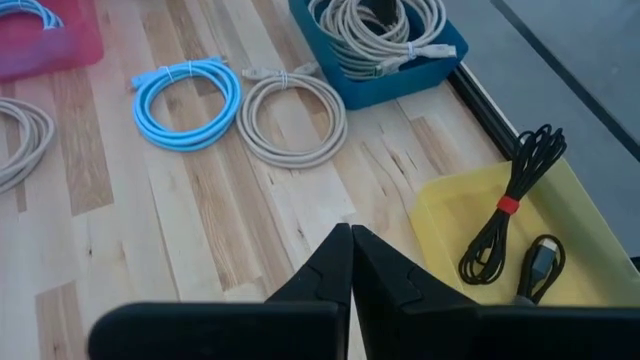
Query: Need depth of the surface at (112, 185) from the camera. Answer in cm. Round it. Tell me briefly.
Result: The surface at (112, 185) sits 39 cm from the camera.
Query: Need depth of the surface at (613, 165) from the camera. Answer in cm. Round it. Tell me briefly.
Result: The surface at (613, 165) sits 153 cm from the camera.
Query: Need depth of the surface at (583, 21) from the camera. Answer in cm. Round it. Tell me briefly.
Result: The surface at (583, 21) sits 198 cm from the camera.
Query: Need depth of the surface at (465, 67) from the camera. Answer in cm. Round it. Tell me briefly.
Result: The surface at (465, 67) sits 49 cm from the camera.
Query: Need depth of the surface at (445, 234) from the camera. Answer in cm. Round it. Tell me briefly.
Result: The surface at (445, 234) sits 40 cm from the camera.
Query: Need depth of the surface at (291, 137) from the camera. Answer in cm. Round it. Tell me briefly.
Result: The surface at (291, 137) sits 44 cm from the camera.
